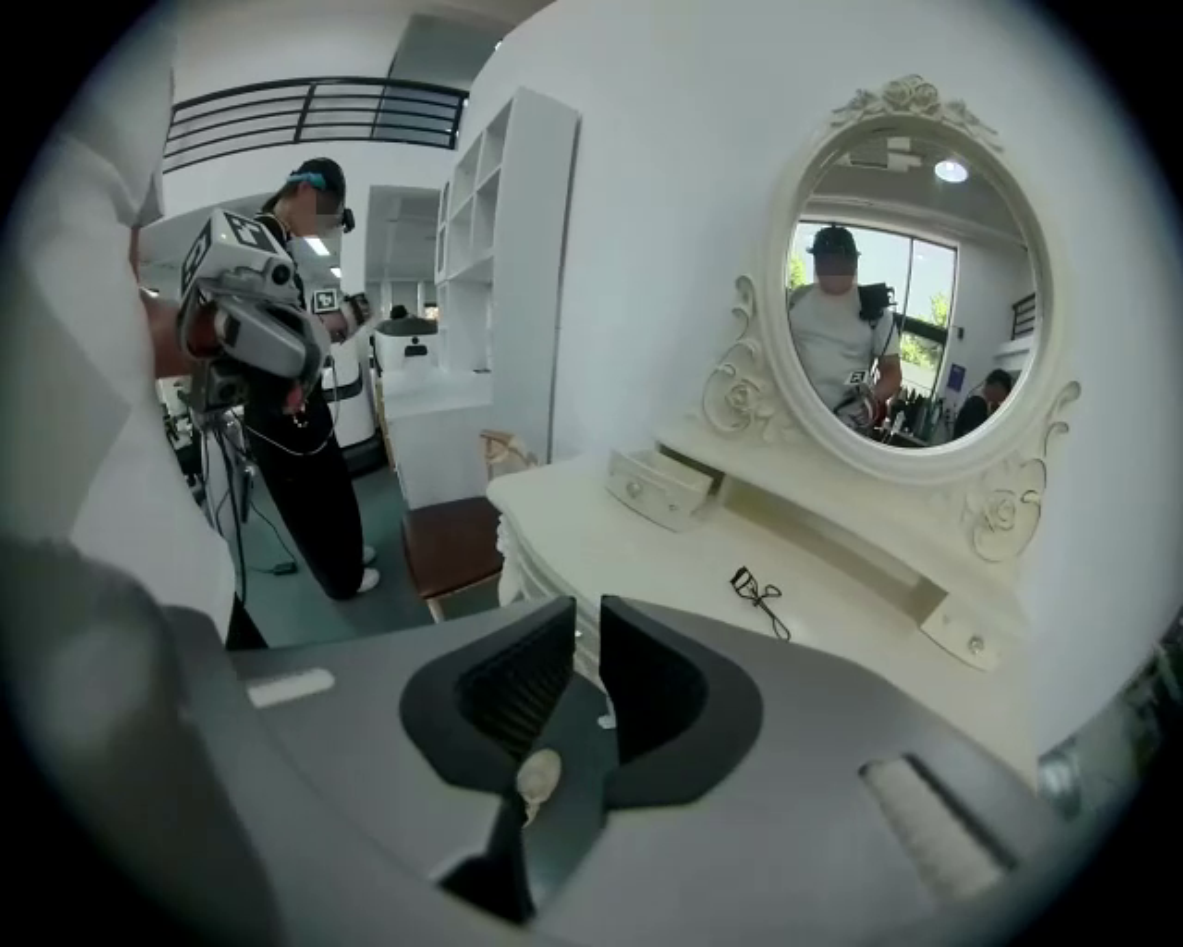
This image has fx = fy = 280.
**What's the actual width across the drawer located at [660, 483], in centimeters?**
Approximately 18.5 cm.

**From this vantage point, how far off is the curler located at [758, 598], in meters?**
It's about 0.328 m away.

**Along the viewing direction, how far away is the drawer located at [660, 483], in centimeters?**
Looks like 44.8 cm.

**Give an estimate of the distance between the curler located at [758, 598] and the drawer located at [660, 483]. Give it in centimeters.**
About 22.6 cm apart.

